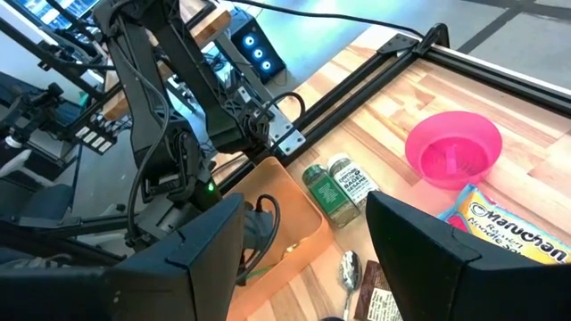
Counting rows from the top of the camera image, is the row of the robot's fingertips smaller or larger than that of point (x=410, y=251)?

smaller

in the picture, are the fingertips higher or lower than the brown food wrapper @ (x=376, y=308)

higher

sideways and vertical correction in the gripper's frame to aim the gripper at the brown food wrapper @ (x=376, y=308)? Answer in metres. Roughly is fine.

0.11 m to the right, then 0.25 m down

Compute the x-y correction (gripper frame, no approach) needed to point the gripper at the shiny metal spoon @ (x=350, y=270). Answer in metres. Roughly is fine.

0.08 m to the right, then 0.23 m down

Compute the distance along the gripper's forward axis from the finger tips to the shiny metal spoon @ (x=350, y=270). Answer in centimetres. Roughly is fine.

around 22 cm

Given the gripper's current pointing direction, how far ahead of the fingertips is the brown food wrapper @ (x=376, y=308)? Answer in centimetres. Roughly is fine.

around 18 cm

